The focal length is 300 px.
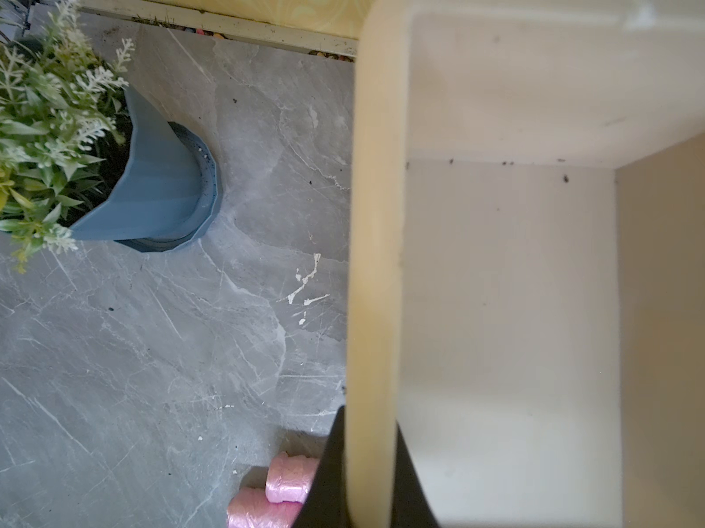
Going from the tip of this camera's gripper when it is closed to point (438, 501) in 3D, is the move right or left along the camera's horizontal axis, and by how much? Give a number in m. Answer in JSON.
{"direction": "right", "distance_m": 0.049}

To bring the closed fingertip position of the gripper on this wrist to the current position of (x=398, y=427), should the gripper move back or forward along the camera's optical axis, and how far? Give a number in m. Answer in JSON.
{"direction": "back", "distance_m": 0.017}

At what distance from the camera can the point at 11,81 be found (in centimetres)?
15.9

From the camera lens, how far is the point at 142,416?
0.326m

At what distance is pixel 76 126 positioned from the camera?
0.525ft

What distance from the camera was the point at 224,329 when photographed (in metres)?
0.329

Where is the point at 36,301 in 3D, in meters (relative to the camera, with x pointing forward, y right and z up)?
(0.331, -0.343, -0.038)

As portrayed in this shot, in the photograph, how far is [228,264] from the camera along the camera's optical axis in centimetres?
33.1

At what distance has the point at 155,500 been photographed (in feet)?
1.062

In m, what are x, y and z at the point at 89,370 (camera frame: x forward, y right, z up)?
(0.328, -0.283, -0.108)

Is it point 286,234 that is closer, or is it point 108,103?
point 108,103

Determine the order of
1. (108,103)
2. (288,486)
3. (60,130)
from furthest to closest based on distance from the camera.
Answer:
(288,486)
(108,103)
(60,130)

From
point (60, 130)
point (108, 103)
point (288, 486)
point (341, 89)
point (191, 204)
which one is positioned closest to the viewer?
point (60, 130)

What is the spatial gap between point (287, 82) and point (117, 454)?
1.392 feet

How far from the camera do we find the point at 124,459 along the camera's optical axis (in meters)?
0.325

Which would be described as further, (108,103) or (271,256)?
(271,256)

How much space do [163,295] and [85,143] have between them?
0.194 m

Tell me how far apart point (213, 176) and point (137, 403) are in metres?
0.244

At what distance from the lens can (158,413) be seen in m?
0.326

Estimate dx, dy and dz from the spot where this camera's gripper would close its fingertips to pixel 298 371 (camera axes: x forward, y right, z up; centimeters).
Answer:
(23.1, -6.1, -6.2)

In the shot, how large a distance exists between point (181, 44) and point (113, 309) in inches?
11.44

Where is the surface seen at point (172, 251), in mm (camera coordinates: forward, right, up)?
(330, -197, 14)

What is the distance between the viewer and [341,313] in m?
0.329

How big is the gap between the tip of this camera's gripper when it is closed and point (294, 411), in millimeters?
258

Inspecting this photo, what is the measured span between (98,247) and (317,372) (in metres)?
0.274

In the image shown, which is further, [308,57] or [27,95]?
[308,57]

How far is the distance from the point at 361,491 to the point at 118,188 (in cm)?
23.4
